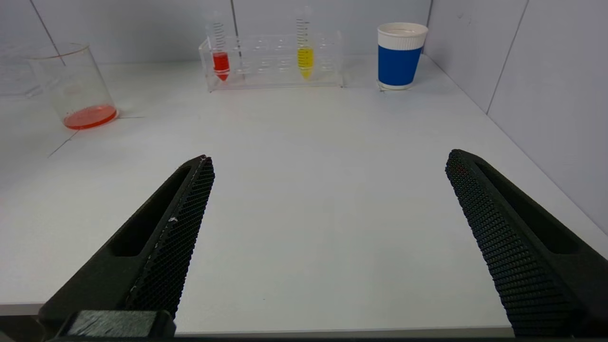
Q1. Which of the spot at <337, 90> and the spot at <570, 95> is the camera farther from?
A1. The spot at <337, 90>.

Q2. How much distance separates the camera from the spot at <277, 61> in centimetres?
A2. 62cm.

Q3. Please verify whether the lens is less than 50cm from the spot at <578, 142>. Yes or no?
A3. Yes.

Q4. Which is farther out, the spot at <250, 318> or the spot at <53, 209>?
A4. The spot at <53, 209>.

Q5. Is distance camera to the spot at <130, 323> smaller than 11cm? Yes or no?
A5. Yes.

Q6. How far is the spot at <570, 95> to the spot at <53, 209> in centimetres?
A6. 53cm.

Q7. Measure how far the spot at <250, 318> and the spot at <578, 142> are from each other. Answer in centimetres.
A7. 34cm.

